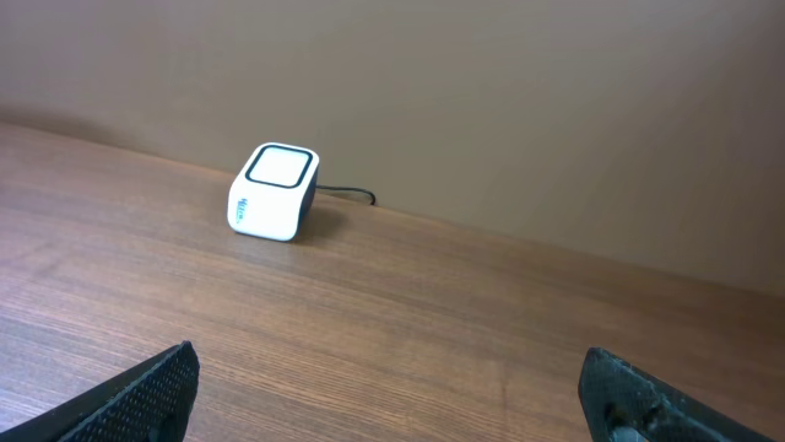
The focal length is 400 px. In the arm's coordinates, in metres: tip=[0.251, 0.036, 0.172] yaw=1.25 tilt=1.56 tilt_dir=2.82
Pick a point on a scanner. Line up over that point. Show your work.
Scanner: pixel (275, 192)
Where the gripper would land: below the image
Offset right in the image ≈ -0.121 m
Offset up in the image ≈ 0.377 m
Image right, in the arm's axes = (cos(yaw), sin(yaw)) = (cos(1.25), sin(1.25)) = (0.315, 0.949)
Image up, in the arm's axes = (-sin(yaw), cos(yaw)) = (-0.949, 0.315)
Move = offset right * image right + offset up * image up = -0.121 * (0.315, 0.949) + 0.377 * (-0.949, 0.315) = (-0.396, 0.004) m
Goal = tip + move = (0.251, 0.036) + (-0.396, 0.004) = (-0.145, 0.040) m
Distance to move = sqrt((-0.396)^2 + 0.004^2) = 0.396 m
Lined up before the move (within 0.02 m)? 0.396 >= 0.02, so no
